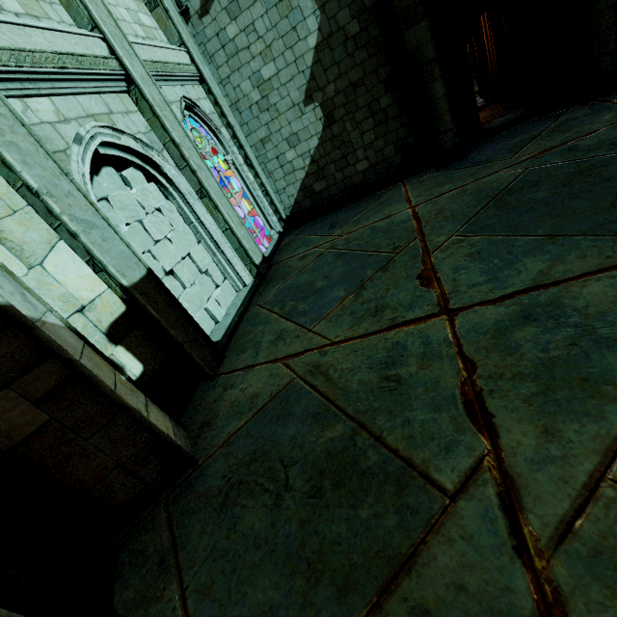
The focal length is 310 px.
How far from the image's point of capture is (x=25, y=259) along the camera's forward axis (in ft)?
11.8

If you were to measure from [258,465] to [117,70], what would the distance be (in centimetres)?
703

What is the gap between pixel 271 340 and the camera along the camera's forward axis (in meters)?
5.38

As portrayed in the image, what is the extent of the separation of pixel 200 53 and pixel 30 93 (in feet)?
19.3

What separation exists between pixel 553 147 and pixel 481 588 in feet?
24.4

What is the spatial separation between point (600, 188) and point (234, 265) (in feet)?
22.2

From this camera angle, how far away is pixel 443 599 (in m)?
1.92

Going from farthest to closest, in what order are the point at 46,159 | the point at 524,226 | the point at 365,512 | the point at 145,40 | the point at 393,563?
the point at 145,40 > the point at 524,226 > the point at 46,159 > the point at 365,512 > the point at 393,563

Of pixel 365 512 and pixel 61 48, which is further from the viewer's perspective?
pixel 61 48

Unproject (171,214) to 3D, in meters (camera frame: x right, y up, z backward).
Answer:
(-2.89, 1.98, -6.50)

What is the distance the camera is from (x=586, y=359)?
2639mm

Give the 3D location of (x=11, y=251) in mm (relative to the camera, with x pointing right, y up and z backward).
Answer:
(-3378, 652, -3504)

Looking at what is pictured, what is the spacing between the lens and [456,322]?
12.0 feet

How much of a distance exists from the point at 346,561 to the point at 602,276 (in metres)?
3.67

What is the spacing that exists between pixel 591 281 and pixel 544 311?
605 millimetres

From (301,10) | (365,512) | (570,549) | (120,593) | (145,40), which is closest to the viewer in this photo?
(570,549)

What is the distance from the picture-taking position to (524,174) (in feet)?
18.9

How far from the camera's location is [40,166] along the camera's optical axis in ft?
12.4

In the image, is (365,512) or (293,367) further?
(293,367)

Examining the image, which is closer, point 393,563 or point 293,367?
point 393,563

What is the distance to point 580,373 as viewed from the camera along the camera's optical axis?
8.43 ft

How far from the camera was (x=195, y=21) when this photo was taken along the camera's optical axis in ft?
26.7

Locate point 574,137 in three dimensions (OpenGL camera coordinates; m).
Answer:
(5.14, 3.31, -5.97)
